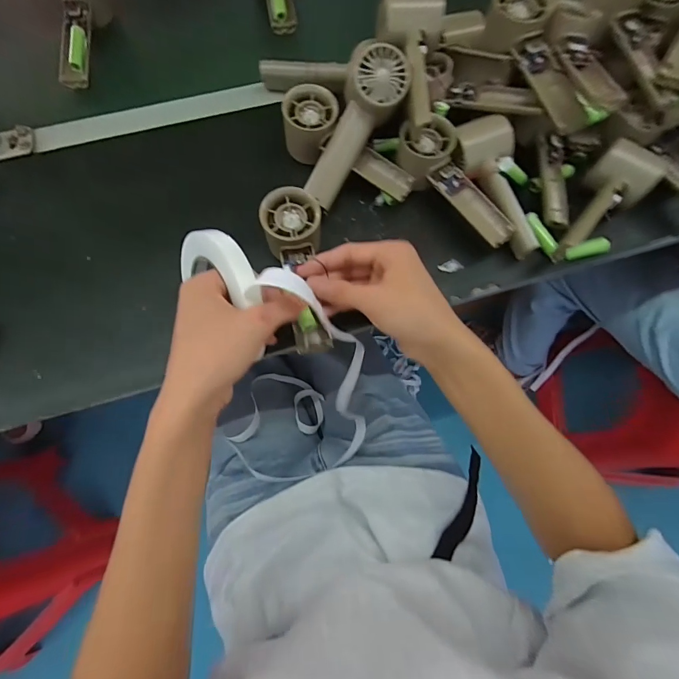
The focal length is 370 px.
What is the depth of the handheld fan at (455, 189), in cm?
39.3
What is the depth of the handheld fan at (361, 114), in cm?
38.3
